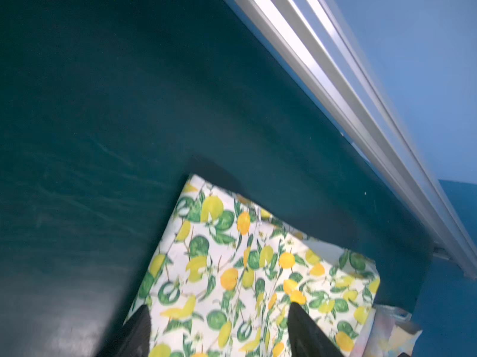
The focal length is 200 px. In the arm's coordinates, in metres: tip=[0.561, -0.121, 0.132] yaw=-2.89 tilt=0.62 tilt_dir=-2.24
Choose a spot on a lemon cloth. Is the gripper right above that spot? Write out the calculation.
Lemon cloth: pixel (234, 264)
Going straight down, the gripper lands at: (167, 234)
Offset right in the image ~ 0.065 m
Offset up in the image ~ -0.039 m
Image right, in the arm's axes = (cos(yaw), sin(yaw)) = (cos(-2.89), sin(-2.89)) = (-0.969, -0.249)
Image up, in the arm's axes = (-sin(yaw), cos(yaw)) = (0.249, -0.969)
Move = offset right * image right + offset up * image up = 0.065 * (-0.969, -0.249) + (-0.039) * (0.249, -0.969) = (-0.073, 0.022) m
Target = tip + move = (0.561, -0.121) + (-0.073, 0.022) = (0.488, -0.099) m
Length of the move = sqrt((-0.073)**2 + 0.022**2) = 0.076 m
Lined up (within 0.02 m)? 0.076 >= 0.02, so no
